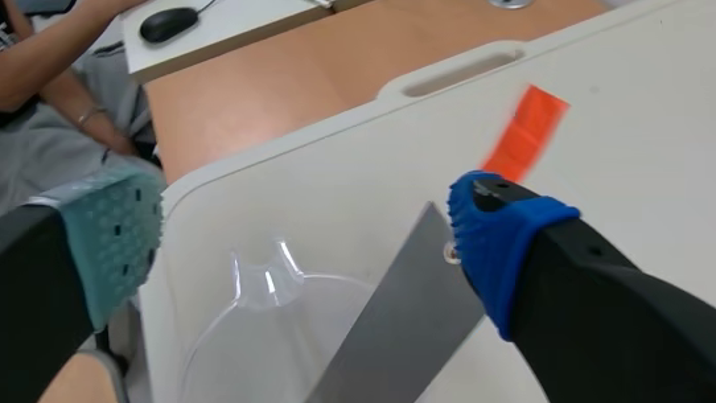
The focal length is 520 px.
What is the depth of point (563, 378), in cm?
9.3
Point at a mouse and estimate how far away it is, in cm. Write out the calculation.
Pixel: (165, 24)
Endpoints: (141, 36), (195, 9)
Span in the image = √((195 − 141)² + (36 − 9)²) = 60 px
Physical span ≈ 10.3 cm
Distance = focal length × physical span / span in the image = 520 × 10.3 / 60 = 89.3 cm
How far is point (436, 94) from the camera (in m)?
0.392
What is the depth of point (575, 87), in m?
0.384
